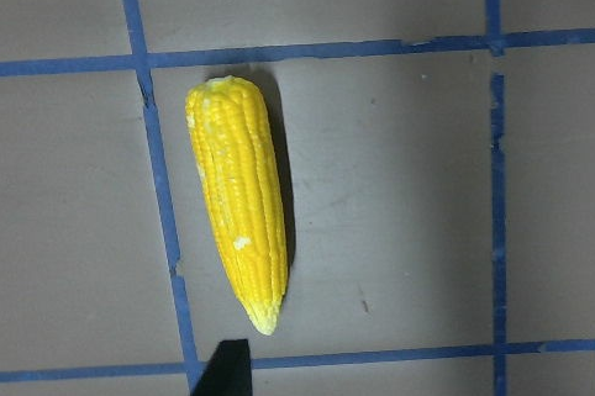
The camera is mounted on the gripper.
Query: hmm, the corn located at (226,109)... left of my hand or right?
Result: Left
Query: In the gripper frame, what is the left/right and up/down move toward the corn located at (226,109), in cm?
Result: Left by 9.9 cm, up by 6.0 cm
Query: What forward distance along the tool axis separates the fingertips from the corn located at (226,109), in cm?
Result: Around 17.7 cm
